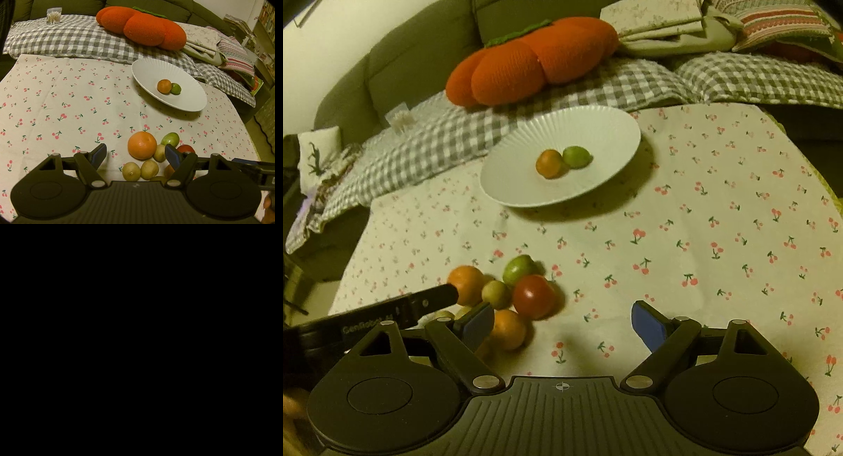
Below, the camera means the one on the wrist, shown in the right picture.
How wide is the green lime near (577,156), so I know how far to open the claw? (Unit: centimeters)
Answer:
3.4
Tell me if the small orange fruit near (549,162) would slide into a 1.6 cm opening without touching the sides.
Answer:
No
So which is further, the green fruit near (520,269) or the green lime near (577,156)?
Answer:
green lime
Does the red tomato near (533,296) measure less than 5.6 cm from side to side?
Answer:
Yes
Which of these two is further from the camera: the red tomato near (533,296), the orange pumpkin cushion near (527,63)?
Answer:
orange pumpkin cushion
